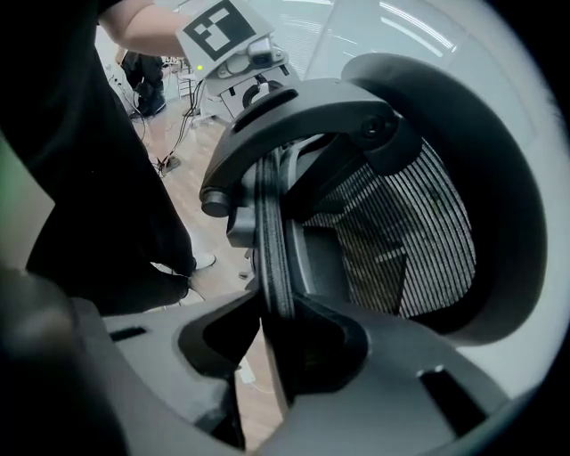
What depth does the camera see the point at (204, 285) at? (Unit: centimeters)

89.8 centimeters

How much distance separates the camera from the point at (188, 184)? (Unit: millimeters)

1249 millimeters

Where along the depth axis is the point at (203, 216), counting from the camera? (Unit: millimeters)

1152 millimeters

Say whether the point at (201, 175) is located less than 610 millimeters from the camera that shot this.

no

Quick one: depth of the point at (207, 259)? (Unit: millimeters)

993 millimeters

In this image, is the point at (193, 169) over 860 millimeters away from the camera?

yes

